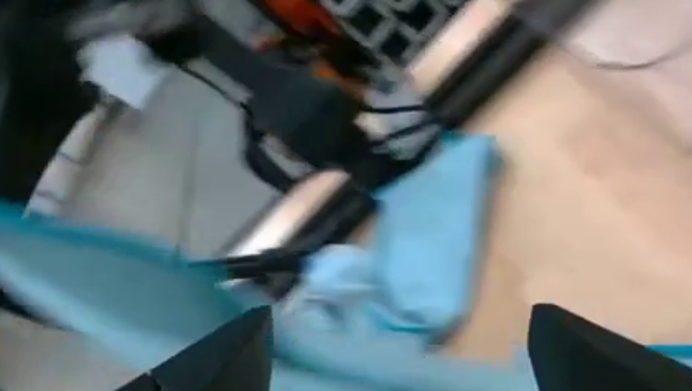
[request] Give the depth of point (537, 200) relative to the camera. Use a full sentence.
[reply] Along the camera's viewing axis, point (537, 200) is 438 millimeters out.
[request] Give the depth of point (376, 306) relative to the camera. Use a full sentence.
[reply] Along the camera's viewing axis, point (376, 306) is 477 millimeters out.
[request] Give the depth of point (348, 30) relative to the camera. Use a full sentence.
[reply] Along the camera's viewing axis, point (348, 30) is 2135 millimeters out.
